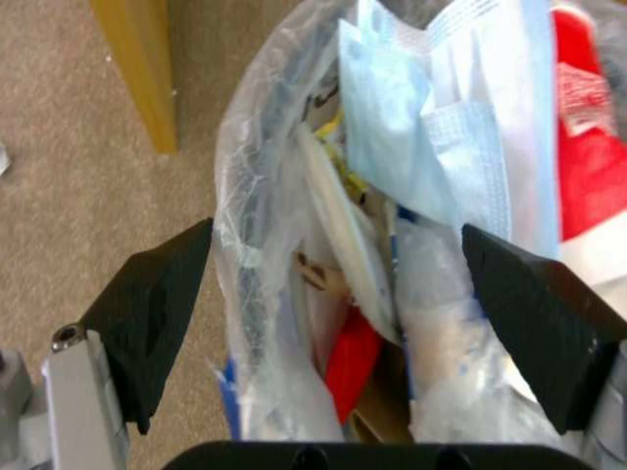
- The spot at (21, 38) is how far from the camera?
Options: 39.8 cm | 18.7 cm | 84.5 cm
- 39.8 cm
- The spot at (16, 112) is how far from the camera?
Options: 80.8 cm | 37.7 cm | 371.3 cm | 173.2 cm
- 37.7 cm
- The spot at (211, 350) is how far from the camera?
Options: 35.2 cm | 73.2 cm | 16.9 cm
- 35.2 cm
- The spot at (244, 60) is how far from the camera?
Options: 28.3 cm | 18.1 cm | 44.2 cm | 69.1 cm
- 44.2 cm
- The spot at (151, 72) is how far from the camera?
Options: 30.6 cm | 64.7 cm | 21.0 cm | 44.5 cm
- 30.6 cm
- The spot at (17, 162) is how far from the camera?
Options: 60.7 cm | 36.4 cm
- 36.4 cm
